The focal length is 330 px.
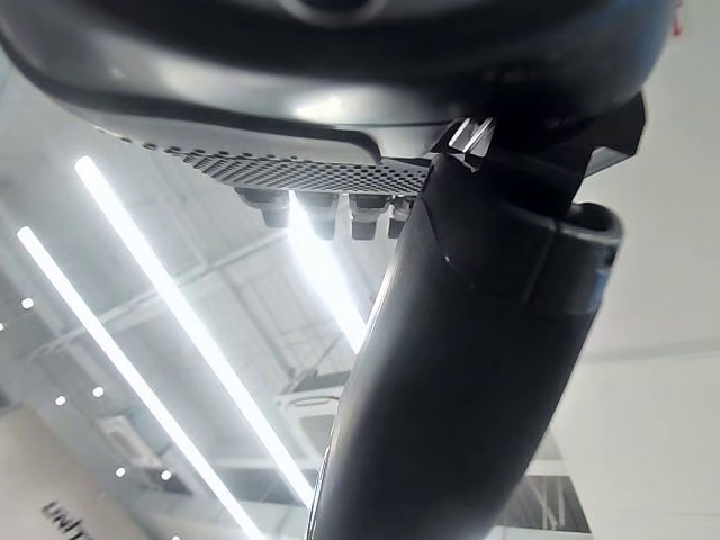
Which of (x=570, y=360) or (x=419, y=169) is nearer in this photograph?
(x=570, y=360)

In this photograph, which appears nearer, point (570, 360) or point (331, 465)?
point (570, 360)

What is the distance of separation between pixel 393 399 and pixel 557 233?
0.119 feet

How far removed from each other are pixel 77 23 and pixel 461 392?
0.219 ft

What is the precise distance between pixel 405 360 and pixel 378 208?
97 mm

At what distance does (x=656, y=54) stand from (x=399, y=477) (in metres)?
0.074

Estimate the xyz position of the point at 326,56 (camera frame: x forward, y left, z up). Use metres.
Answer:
(0.038, 0.005, 0.026)

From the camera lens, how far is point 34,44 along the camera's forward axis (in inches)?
1.44

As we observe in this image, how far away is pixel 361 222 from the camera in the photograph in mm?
154

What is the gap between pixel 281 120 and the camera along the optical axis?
1.99 inches

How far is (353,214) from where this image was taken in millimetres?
150

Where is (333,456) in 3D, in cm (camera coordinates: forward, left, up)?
(7.4, 0.9, -3.7)

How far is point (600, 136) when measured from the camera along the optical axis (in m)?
0.053

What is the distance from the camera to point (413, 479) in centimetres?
6.1

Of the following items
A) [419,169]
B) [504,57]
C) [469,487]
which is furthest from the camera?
[419,169]

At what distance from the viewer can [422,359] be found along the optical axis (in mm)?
53

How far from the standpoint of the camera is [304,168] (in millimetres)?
81

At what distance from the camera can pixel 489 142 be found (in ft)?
0.167

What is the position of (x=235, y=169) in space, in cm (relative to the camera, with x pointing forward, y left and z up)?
(8.1, 3.3, 2.9)

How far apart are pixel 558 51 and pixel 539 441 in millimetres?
57

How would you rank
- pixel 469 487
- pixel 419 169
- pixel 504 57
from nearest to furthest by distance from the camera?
pixel 504 57
pixel 469 487
pixel 419 169
